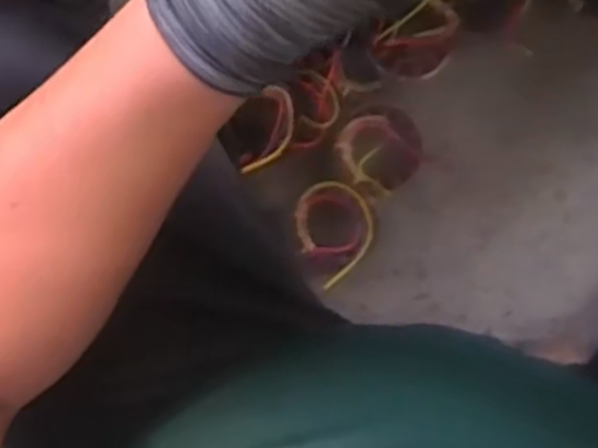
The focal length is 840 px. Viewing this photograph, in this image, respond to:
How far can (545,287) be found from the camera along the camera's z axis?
87.1 cm

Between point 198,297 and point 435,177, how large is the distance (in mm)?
421

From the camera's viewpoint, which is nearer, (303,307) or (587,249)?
(303,307)

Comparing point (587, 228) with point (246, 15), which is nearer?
point (246, 15)

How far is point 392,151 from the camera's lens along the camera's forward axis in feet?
2.72

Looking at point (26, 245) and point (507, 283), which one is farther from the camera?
point (507, 283)

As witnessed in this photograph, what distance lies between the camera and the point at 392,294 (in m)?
0.89

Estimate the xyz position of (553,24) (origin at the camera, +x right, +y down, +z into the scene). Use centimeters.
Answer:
(24.3, -19.2, 79.6)

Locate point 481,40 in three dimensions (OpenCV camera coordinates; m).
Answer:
(0.178, -0.179, 0.812)

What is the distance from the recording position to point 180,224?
49.8cm

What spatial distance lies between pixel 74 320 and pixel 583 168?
60.6 centimetres

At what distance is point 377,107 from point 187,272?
1.279 feet

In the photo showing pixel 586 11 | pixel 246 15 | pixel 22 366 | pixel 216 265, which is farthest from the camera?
pixel 586 11

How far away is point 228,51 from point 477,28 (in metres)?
0.55

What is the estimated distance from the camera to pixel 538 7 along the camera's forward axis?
2.591 feet

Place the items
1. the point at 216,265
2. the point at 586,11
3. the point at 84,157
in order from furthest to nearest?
the point at 586,11
the point at 216,265
the point at 84,157

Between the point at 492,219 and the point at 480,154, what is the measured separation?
0.07m

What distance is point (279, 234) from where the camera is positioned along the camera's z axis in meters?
0.87

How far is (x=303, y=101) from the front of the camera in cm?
81.9

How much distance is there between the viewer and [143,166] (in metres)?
0.35

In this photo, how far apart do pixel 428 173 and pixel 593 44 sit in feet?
0.66

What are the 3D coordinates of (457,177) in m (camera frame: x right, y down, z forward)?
(0.161, -0.048, 0.859)

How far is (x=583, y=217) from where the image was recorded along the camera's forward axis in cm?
85.3
